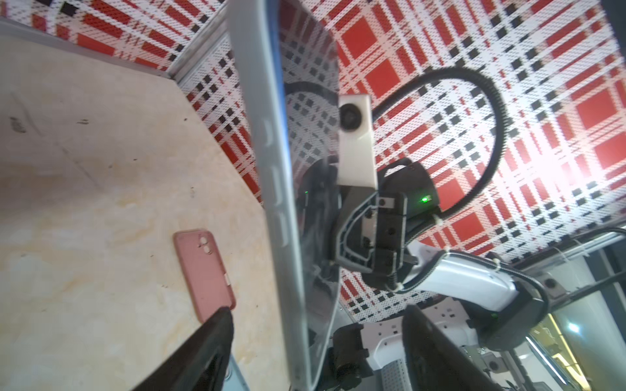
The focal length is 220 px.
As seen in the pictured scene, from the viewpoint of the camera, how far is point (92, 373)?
0.743 ft

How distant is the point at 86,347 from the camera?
23.2 centimetres

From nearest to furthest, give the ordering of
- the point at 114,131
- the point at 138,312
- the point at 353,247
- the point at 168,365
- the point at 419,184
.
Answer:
the point at 168,365, the point at 353,247, the point at 419,184, the point at 138,312, the point at 114,131

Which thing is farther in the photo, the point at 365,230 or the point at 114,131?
the point at 114,131

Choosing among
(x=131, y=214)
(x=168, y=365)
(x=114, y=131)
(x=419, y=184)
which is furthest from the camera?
(x=114, y=131)

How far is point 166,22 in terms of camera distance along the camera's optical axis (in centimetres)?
52.4

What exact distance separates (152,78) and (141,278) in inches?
18.61

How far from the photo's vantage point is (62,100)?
0.34m

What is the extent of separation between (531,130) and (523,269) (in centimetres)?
36.4

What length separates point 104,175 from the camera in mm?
335

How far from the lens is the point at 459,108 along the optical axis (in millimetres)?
577

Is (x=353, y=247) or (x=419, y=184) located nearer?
(x=353, y=247)

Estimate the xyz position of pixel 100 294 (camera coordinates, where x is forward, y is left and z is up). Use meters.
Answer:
(0.262, 0.259, -0.112)

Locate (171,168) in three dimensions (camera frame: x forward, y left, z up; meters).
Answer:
(0.448, 0.298, 0.048)

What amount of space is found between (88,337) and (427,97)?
745 millimetres

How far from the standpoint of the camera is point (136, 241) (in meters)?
0.32

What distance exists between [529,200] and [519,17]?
43.0 cm

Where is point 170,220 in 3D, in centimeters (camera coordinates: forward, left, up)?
(38.8, 26.0, -4.4)

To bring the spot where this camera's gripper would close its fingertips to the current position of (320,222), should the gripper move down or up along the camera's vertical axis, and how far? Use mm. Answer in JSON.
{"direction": "up", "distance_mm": 37}

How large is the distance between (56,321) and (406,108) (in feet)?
2.34

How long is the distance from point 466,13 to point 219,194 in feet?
2.35

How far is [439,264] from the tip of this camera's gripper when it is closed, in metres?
0.28

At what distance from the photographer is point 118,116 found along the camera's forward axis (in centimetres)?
40.8

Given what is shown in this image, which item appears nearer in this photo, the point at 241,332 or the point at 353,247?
the point at 353,247

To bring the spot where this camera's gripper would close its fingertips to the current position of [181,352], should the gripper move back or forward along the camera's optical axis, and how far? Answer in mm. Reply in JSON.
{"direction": "back", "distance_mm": 27}

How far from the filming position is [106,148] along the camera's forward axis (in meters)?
0.36

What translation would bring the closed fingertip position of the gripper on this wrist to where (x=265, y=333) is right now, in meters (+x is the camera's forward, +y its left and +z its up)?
(0.342, 0.103, -0.209)
